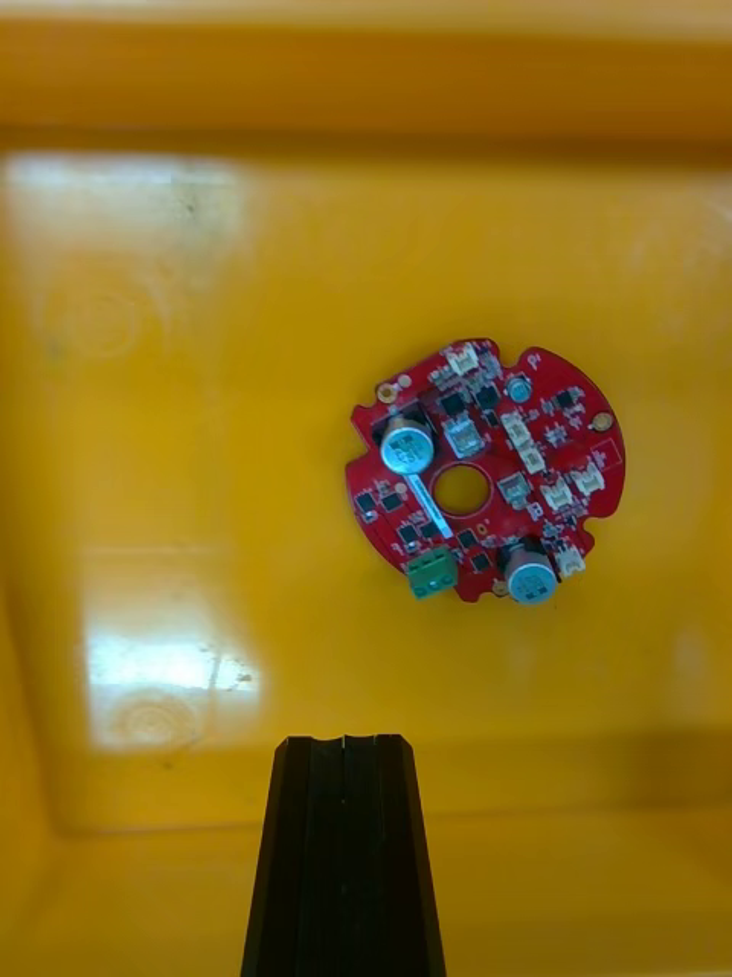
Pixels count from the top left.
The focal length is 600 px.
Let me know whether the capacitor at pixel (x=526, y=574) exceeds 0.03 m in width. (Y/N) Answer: N
